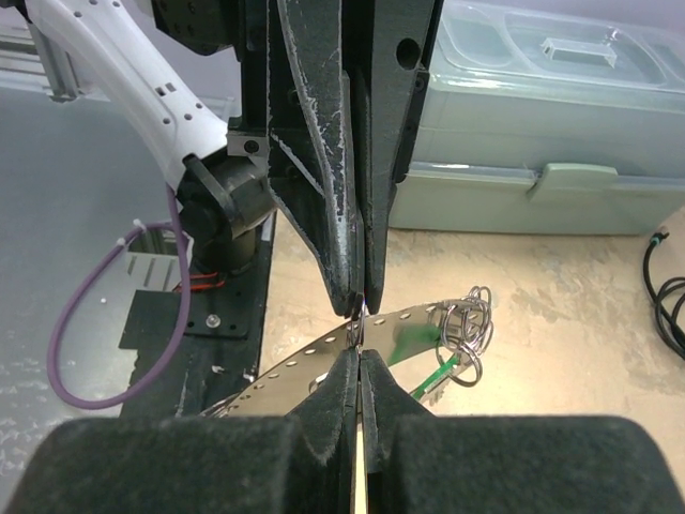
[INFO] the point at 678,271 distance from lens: 0.612 m.
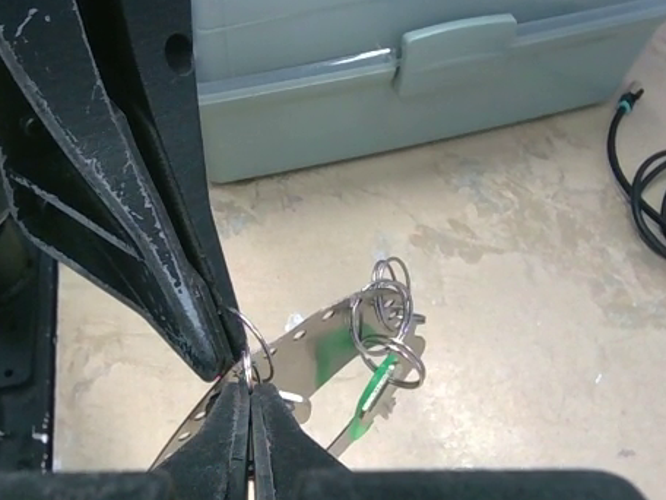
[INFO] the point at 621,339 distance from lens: 0.480 m.
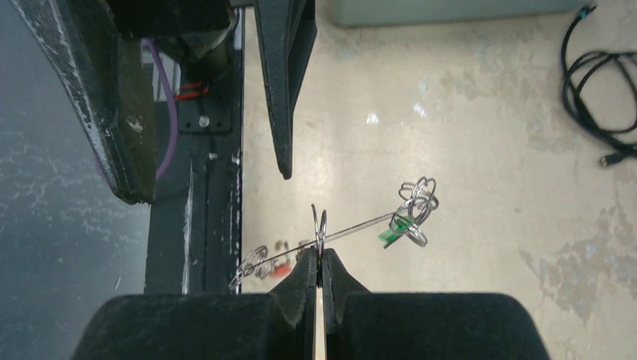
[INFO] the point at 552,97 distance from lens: 0.483 m.
